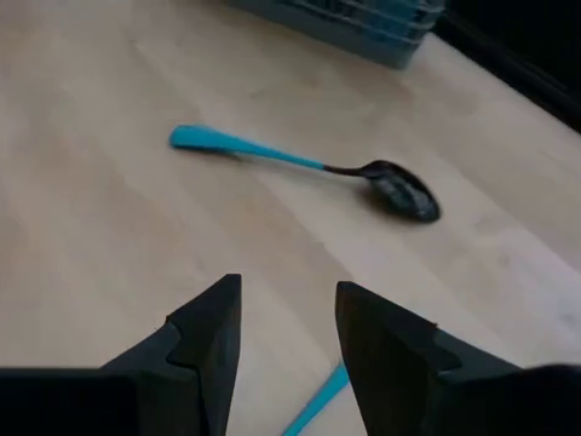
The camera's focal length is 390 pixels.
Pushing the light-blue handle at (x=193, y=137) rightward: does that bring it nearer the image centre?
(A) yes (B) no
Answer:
A
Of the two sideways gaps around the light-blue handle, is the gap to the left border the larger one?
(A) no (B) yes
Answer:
A
